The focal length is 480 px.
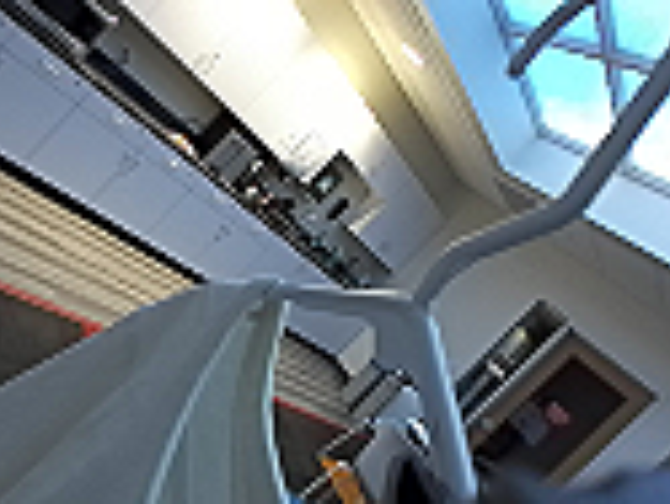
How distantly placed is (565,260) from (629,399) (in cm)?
164.7

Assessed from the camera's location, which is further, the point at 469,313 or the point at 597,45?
the point at 469,313

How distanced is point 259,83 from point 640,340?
4460mm

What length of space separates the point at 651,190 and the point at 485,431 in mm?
2769

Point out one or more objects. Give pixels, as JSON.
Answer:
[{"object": "hanger", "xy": [436, 286]}]

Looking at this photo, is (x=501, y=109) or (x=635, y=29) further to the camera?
(x=501, y=109)

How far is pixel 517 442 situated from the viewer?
4558 millimetres

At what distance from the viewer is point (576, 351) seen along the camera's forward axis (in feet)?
15.719

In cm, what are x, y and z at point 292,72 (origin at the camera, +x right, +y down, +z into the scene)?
(-42.1, -177.4, 480.1)

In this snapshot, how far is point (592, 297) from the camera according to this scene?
5.027 meters

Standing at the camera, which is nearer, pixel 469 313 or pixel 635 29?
pixel 635 29

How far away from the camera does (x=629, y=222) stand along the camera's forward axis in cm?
429.4

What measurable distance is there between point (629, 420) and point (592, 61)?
3.195 meters

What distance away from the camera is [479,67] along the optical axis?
4593mm

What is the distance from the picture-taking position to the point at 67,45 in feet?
13.041

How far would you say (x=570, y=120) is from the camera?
4.820 metres

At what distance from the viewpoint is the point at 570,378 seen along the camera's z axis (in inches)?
183.82

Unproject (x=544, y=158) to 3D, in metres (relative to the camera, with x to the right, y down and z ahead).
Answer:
(2.241, -1.005, 5.133)
